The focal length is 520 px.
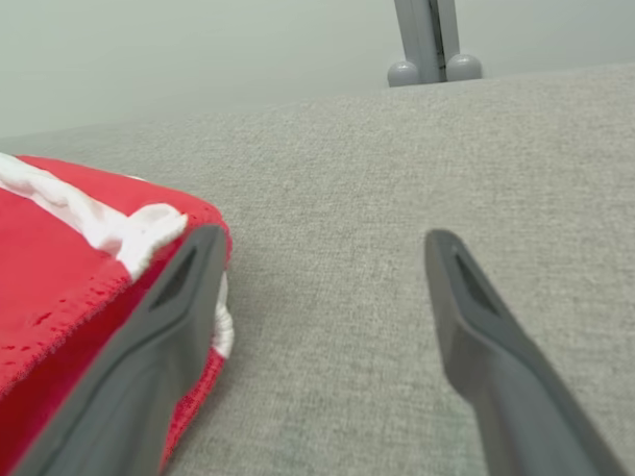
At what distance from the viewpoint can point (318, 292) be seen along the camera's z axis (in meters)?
0.194

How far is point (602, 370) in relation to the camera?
14.4 cm

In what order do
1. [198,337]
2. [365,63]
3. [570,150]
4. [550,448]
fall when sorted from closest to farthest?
[550,448] → [198,337] → [570,150] → [365,63]

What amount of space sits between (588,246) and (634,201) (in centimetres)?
3.0

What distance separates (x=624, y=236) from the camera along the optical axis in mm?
176

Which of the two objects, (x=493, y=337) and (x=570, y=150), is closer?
(x=493, y=337)

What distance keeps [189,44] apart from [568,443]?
69.4 cm

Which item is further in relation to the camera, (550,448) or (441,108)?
(441,108)

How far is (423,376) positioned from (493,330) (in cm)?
8.4

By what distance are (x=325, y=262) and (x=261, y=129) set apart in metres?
0.147

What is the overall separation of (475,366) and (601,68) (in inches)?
10.59

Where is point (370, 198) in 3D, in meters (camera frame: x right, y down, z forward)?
(0.023, -0.018, 0.228)

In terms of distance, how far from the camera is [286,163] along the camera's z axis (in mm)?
272

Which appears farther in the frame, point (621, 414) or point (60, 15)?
point (60, 15)

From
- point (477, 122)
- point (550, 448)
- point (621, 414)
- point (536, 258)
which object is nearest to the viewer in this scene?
point (550, 448)

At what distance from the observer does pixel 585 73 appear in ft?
0.913

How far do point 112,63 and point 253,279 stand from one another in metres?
0.640

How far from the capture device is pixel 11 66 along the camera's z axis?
785 mm

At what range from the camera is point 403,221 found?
0.691 feet

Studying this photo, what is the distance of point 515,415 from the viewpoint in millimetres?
68

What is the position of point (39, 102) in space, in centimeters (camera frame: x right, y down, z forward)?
(-45.4, -22.2, 82.7)

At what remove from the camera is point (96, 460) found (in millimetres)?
63

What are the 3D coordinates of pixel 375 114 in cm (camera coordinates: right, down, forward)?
(3.4, -7.3, 29.6)
